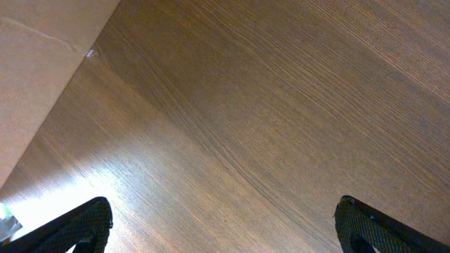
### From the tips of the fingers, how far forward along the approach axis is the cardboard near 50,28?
approximately 323 millimetres

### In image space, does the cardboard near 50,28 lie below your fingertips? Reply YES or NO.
NO

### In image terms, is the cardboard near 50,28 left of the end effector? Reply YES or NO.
YES

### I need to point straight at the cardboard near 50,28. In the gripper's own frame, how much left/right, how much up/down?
left 281 millimetres and up 55 millimetres

